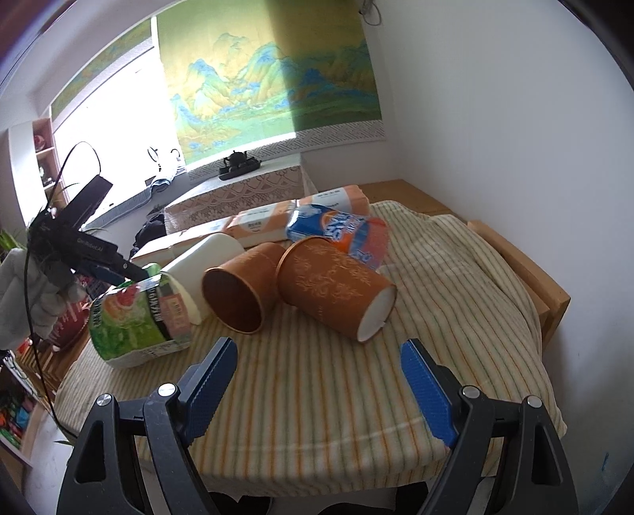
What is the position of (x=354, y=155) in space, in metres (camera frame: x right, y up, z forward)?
(0.262, 0.851, 1.583)

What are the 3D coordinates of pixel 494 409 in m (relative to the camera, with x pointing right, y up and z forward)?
(0.058, -0.045, 0.056)

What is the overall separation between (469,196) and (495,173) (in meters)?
0.229

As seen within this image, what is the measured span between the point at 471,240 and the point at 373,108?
1.563 meters

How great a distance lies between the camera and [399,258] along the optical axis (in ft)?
0.912

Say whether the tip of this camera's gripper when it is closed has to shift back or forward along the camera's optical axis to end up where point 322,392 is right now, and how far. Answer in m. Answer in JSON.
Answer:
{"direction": "forward", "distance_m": 0.035}

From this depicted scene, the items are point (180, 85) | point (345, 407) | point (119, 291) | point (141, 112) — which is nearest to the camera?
point (345, 407)

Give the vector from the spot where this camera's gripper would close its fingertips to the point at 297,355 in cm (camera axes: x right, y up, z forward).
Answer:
(-1.9, -3.1, 6.9)

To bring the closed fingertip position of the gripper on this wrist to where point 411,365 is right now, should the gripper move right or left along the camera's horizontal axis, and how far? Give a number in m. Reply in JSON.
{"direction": "right", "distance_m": 0.041}

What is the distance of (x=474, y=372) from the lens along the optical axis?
0.138m

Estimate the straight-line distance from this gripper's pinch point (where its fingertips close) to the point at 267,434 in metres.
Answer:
0.083

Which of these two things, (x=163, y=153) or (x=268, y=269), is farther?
(x=163, y=153)

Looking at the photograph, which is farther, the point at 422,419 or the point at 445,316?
the point at 445,316

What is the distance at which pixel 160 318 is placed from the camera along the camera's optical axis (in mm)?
177

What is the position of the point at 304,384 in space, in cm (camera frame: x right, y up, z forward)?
(-1.0, -8.3, 17.2)

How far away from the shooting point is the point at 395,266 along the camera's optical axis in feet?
0.877

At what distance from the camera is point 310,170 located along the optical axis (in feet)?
5.349

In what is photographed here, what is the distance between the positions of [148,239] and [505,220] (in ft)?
5.897

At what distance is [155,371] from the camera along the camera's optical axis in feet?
0.651

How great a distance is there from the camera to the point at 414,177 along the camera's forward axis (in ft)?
4.741

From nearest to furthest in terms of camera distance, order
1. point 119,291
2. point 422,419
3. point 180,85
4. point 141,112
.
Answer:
point 422,419, point 119,291, point 180,85, point 141,112

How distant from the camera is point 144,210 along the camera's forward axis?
162.6cm

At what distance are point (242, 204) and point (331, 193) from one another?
0.762m

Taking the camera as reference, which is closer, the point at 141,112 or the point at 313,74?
the point at 313,74

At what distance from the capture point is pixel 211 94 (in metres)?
1.230

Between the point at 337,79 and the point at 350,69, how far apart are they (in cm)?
12.3

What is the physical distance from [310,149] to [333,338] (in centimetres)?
162.6
